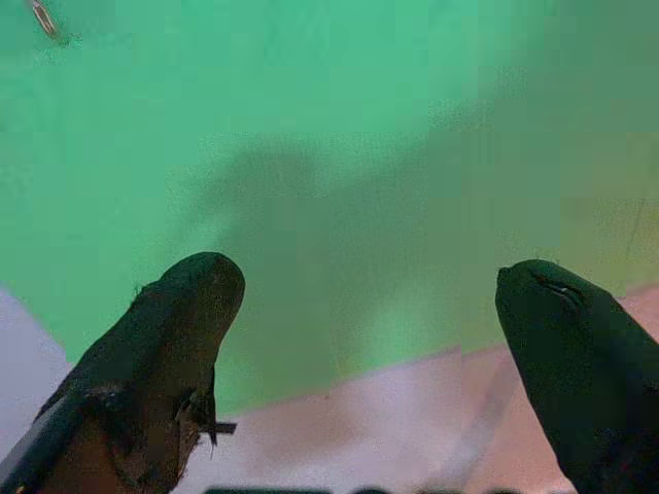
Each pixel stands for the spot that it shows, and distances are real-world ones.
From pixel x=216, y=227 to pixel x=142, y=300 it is 13.3 cm.
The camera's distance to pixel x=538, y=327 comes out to 8.1 cm.
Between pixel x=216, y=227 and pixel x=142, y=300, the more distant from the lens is pixel x=216, y=227.
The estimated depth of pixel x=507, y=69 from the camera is 18.7 cm.
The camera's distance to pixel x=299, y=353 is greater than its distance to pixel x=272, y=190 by 6.9 cm.
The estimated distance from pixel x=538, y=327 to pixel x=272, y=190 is 14.3 cm.
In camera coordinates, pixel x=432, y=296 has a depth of 26.5 cm.
